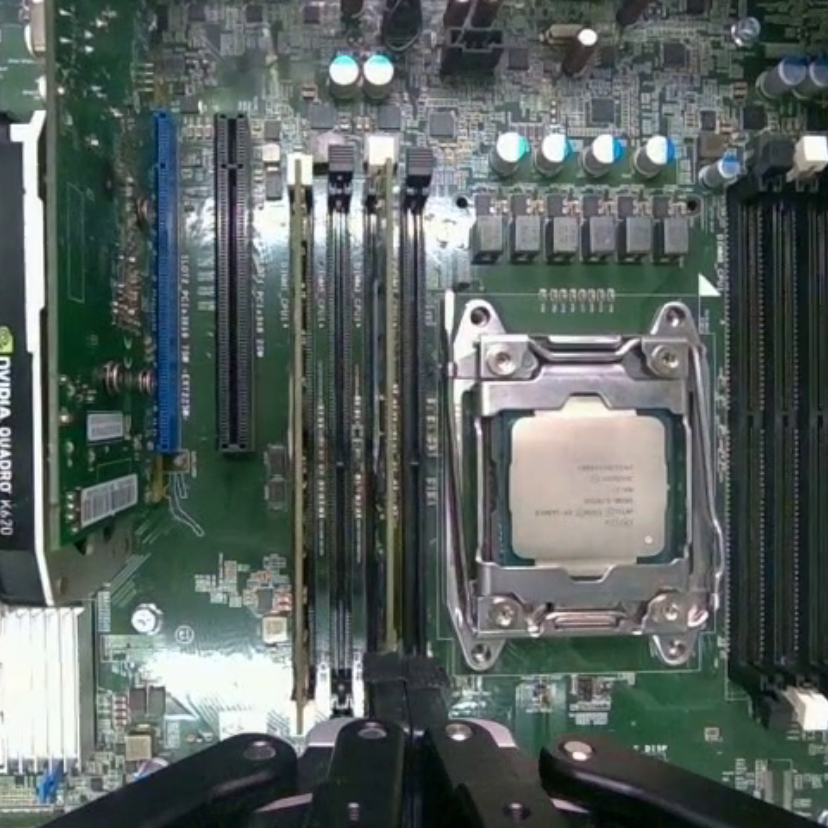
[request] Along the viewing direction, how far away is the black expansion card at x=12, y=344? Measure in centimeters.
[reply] 11.8 cm
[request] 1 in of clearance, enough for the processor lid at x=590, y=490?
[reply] nope
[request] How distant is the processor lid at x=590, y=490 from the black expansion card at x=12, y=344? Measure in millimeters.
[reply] 144 mm
